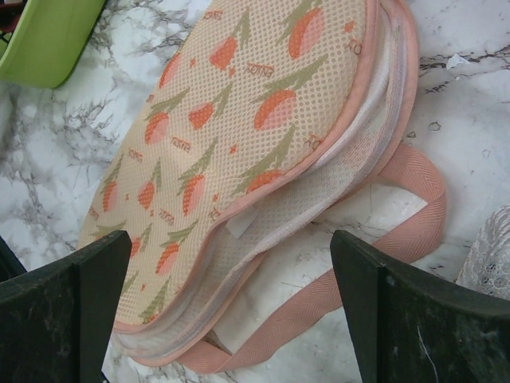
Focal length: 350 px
the laundry bag at [268, 127] side relative to gripper (left/right) = right
forward gap from fingertips along the tool axis to the laundry bag at [268, 127] (cm) = 7.6
